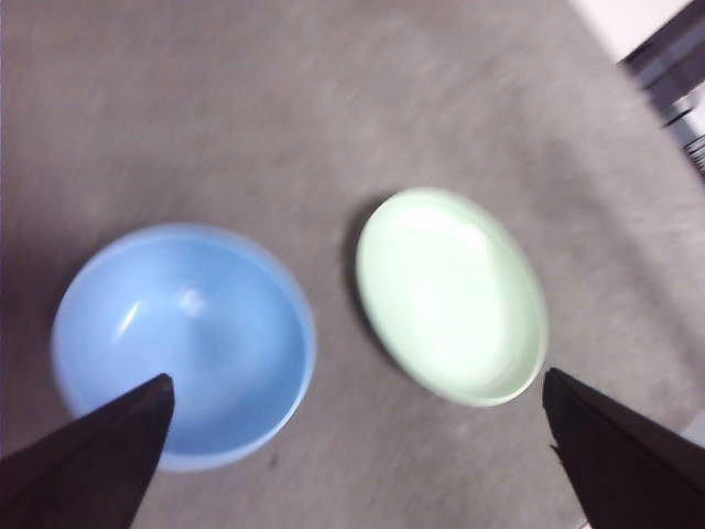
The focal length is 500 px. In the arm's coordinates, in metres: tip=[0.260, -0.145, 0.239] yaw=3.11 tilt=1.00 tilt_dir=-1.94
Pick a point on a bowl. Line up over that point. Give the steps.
Bowl: at (182, 343)
Spot straight below the gripper: (184, 500)
Offset right in the image ≈ -0.020 m
Offset up in the image ≈ 0.091 m
Image right, in the arm's axes = (cos(yaw), sin(yaw)) = (cos(3.11), sin(3.11)) = (-1.000, 0.032)
Image up, in the arm's axes = (-sin(yaw), cos(yaw)) = (-0.032, -1.000)
Move = offset right · image right + offset up · image up = -0.020 · (-1.000, 0.032) + 0.091 · (-0.032, -1.000) = (0.017, -0.092) m
New position = tip + move = (0.260, -0.145) + (0.017, -0.092) = (0.277, -0.237) m
Length of the move = √(0.017² + (-0.092)²) = 0.094 m
Already lined up (within 0.02 m)? 0.094 ≥ 0.02, so no
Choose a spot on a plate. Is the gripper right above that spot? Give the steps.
Plate: at (452, 291)
Spot straight below the gripper: (184, 500)
Offset right in the image ≈ 0.202 m
Offset up in the image ≈ 0.182 m
Image right, in the arm's axes = (cos(yaw), sin(yaw)) = (cos(3.11), sin(3.11)) = (-1.000, 0.032)
Image up, in the arm's axes = (-sin(yaw), cos(yaw)) = (-0.032, -1.000)
Move = offset right · image right + offset up · image up = 0.202 · (-1.000, 0.032) + 0.182 · (-0.032, -1.000) = (-0.208, -0.176) m
New position = tip + move = (0.260, -0.145) + (-0.208, -0.176) = (0.052, -0.321) m
Length of the move = √((-0.208)² + (-0.176)²) = 0.272 m
Lined up (within 0.02 m)? 0.272 ≥ 0.02, so no
